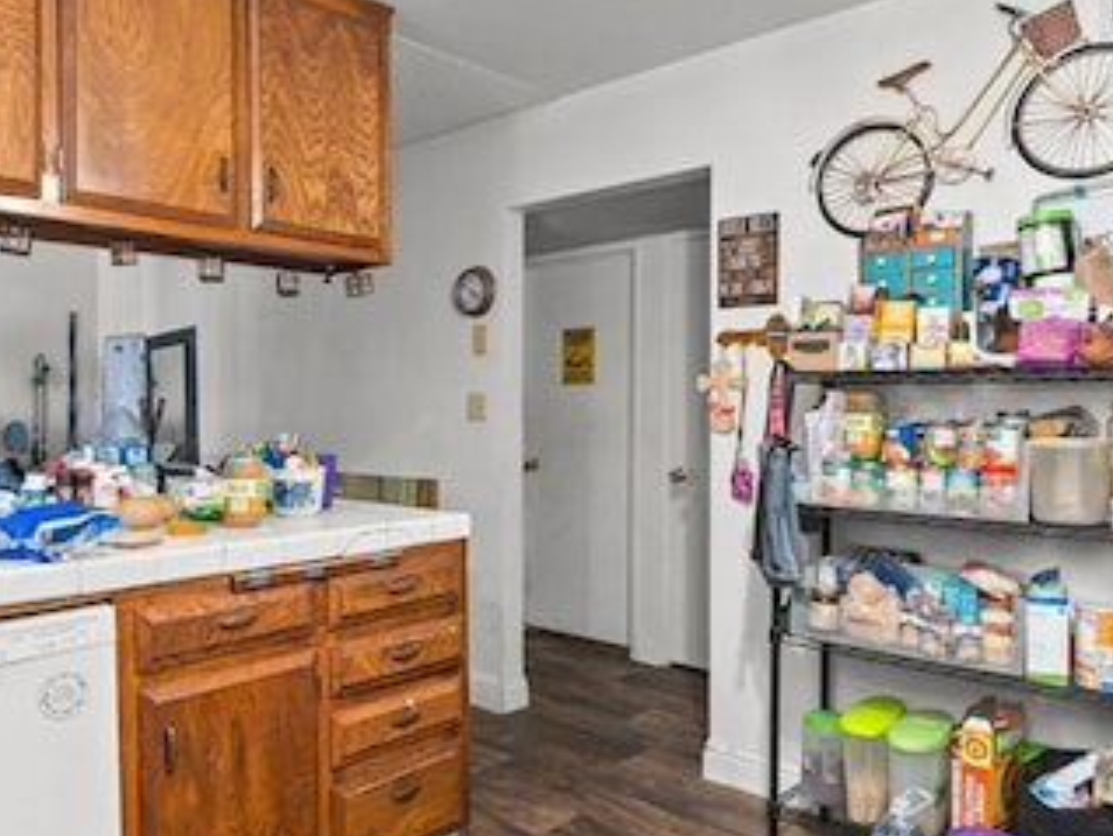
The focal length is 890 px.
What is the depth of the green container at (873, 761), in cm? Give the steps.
Edges: (876, 696), (854, 825)
Physical size: about 34.2 cm
Size in pixels = sqrt((876 - 854)^2 + (825 - 696)^2) = 131 px
Distance from the camera = focal length * physical size / size in pixels = 890 * 34.2 / 131 = 232.4 cm
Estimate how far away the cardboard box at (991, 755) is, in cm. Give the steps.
Edges: (990, 697), (982, 827)
Physical size: about 30.2 cm
Size in pixels = sqrt((990 - 982)^2 + (827 - 697)^2) = 130 px
Distance from the camera = focal length * physical size / size in pixels = 890 * 30.2 / 130 = 206.8 cm
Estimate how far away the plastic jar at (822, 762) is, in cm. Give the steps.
Edges: (822, 707), (822, 815)
Physical size: about 29.4 cm
Size in pixels = 815 - 707 = 108 px
Distance from the camera = focal length * physical size / size in pixels = 890 * 29.4 / 108 = 242.3 cm
